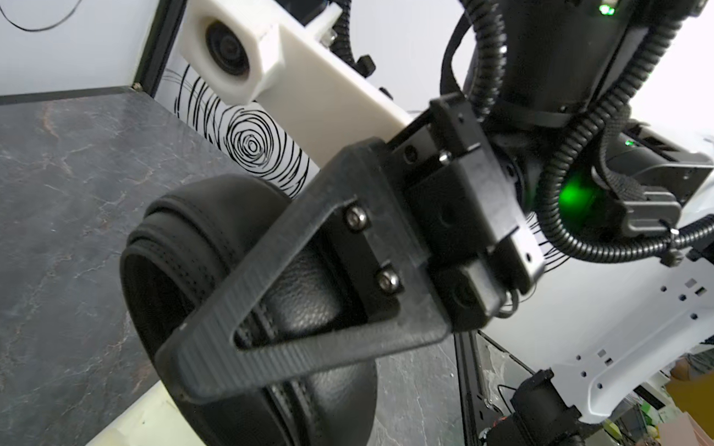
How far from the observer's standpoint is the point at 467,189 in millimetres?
108

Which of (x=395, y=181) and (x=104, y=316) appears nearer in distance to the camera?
(x=395, y=181)

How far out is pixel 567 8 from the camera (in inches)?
4.94

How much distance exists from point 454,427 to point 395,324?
481 mm

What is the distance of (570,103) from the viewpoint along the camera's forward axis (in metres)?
0.14

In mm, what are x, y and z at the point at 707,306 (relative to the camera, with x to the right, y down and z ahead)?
(359, 81, 373)

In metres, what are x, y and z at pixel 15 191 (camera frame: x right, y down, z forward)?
(-0.341, -0.029, 0.369)

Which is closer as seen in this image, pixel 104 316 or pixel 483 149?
pixel 483 149

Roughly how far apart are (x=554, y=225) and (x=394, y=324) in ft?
0.25

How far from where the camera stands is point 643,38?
0.13 m

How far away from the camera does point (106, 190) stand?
0.44m

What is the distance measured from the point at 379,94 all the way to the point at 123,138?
54.2 cm

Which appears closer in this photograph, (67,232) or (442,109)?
(442,109)

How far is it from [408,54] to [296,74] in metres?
0.55

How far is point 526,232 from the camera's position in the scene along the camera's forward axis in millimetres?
119

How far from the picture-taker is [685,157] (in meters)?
0.19

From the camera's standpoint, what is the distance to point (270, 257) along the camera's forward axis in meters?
0.09

